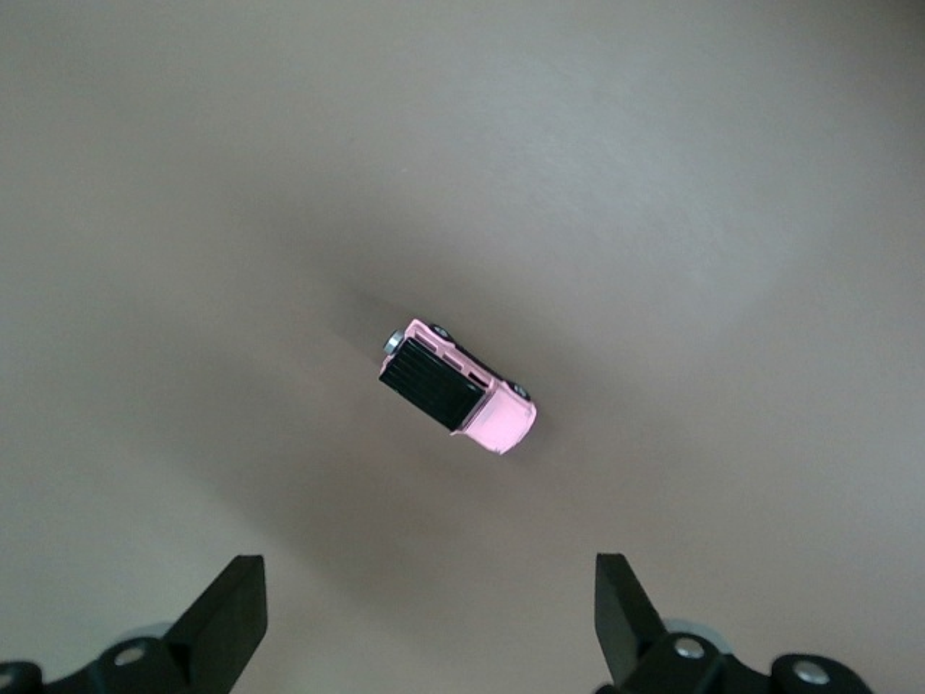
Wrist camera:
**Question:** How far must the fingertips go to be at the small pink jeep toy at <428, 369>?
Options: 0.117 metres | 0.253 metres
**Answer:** 0.253 metres

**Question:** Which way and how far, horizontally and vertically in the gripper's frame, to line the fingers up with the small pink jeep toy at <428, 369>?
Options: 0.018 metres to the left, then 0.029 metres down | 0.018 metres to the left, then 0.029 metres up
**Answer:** 0.018 metres to the left, then 0.029 metres up

